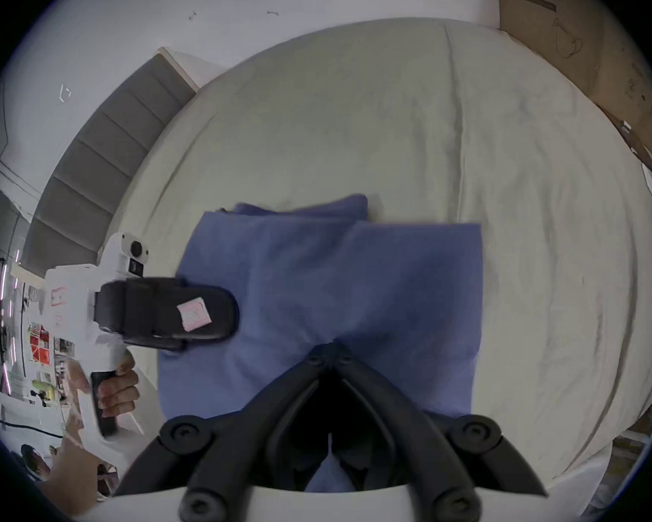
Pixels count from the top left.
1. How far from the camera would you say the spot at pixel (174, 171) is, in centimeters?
34.1 cm
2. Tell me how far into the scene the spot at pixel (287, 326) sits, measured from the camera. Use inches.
5.2 in
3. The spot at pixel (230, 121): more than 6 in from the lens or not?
Yes
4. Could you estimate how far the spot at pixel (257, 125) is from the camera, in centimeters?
26.9 cm
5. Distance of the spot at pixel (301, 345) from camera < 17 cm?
Yes
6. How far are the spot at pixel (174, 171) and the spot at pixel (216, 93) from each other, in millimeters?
402 mm
